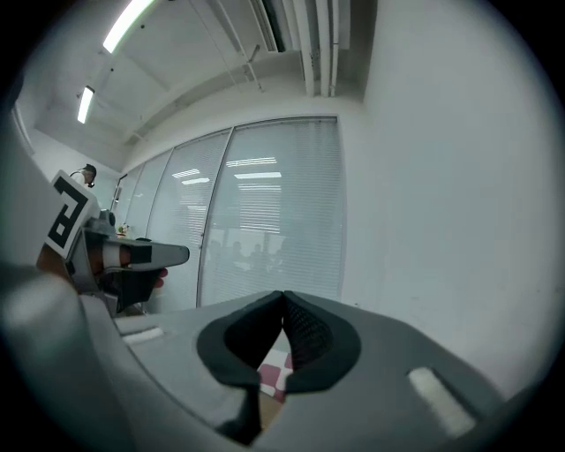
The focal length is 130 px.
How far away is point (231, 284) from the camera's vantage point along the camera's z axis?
0.901 metres

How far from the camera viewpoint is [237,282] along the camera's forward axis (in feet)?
2.939

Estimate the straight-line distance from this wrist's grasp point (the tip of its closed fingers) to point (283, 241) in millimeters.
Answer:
775

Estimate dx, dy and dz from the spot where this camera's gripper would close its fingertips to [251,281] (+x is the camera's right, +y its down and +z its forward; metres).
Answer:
(-0.224, 0.330, 0.769)

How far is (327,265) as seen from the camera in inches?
31.28

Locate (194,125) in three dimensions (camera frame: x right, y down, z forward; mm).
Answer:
(-1270, -1425, 1407)

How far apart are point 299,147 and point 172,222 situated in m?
1.434

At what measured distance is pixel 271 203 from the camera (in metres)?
0.950

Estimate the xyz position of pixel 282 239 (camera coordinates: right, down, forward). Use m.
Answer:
(-0.009, 0.090, 0.884)

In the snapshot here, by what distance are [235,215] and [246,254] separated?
1.035ft

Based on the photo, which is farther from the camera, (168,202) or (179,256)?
(168,202)

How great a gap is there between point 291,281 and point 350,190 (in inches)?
28.22

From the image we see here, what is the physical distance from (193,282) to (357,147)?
174.2cm

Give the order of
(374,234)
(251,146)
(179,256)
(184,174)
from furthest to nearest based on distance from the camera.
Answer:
(184,174), (251,146), (374,234), (179,256)

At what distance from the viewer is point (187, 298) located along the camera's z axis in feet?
3.154

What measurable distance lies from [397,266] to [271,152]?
3.897ft

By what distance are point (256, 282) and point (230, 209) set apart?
587mm

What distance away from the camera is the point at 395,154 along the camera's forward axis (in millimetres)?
571

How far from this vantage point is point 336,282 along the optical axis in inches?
30.00

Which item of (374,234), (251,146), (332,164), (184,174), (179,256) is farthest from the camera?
(184,174)

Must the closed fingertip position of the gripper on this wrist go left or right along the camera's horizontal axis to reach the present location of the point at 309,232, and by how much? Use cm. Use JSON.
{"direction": "right", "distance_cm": 17.0}

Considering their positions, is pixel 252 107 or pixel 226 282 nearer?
pixel 226 282

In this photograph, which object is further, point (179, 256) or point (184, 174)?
point (184, 174)

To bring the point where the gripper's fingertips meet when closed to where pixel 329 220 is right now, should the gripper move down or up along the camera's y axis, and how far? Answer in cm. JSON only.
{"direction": "up", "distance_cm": 9.2}

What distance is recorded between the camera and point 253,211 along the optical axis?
0.968 m

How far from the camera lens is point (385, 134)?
651 millimetres

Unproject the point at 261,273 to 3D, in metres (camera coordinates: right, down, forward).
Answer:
(-0.154, 0.320, 0.871)
